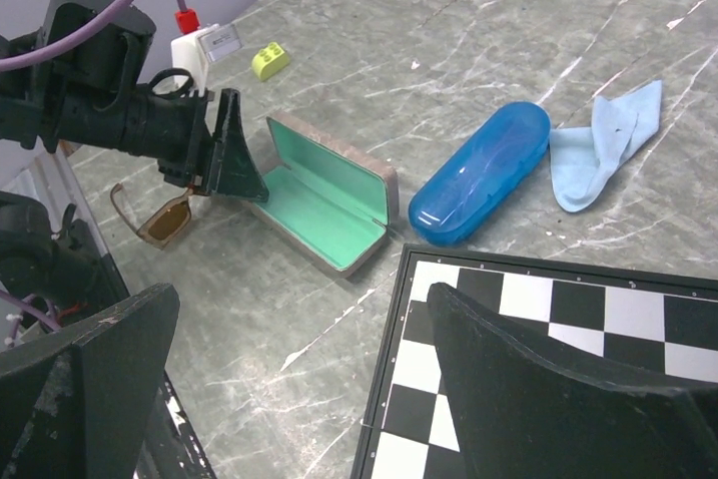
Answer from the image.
Question: Which way is the chessboard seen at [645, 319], left or right of the gripper jaws? Format: JSON
Answer: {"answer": "right"}

Question: How much left-right adjustment before the fingers are lined up with the blue case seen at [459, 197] in centimetres? Roughly is fine. Format: JSON Count right as positive.
Answer: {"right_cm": 13}

Question: How far to the left or right of where the gripper is pointing is the cloth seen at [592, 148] in centimetres? Roughly is fine. Format: JSON Use signs: + is right.
Answer: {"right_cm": 25}

Question: how far do the fingers have to go forward to get to the blue case
Use centimetres. Roughly is fine. Format: JSON
Answer: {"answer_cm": 19}

Question: how far ahead along the gripper direction is the chessboard
Use centimetres. Roughly is fine. Format: JSON
Answer: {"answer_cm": 7}

